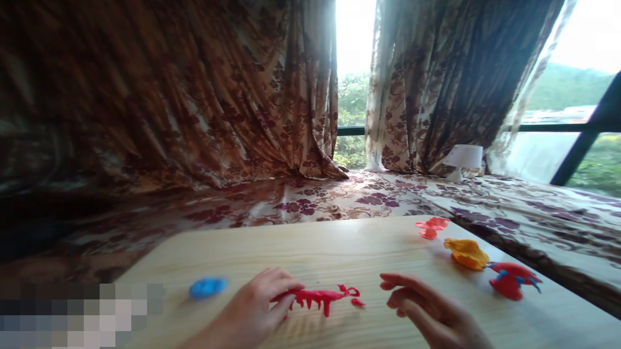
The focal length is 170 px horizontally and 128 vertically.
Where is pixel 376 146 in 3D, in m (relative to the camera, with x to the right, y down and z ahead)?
(0.599, -0.336, 1.521)

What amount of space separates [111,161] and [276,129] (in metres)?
1.20

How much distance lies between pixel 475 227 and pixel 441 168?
83.9 centimetres

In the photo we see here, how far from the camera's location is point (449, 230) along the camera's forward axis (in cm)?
42.8

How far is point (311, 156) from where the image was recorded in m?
1.36

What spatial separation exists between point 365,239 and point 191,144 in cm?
141.3

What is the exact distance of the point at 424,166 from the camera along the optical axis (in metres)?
1.52

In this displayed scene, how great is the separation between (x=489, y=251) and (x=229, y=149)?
1.52 meters

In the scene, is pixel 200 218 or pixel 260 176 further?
pixel 260 176

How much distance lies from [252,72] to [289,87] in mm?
258

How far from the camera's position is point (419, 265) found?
32.7 cm

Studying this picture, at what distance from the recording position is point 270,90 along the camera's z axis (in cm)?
116.9

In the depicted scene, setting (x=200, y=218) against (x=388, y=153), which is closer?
(x=200, y=218)

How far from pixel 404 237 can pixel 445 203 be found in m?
0.65

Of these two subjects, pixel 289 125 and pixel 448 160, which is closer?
pixel 448 160

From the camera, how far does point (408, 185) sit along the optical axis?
113.8cm

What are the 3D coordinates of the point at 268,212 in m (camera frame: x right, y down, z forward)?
(-0.213, 0.258, 0.860)

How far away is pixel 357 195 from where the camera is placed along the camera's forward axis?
40.85 inches

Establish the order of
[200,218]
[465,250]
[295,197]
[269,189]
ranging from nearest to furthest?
[465,250], [200,218], [295,197], [269,189]

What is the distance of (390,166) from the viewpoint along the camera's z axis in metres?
1.51

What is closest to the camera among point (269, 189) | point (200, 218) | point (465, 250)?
point (465, 250)

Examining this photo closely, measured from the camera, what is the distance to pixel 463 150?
42.92 inches

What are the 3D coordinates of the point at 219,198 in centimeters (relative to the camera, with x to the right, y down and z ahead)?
(-57.3, 20.0, 106.6)
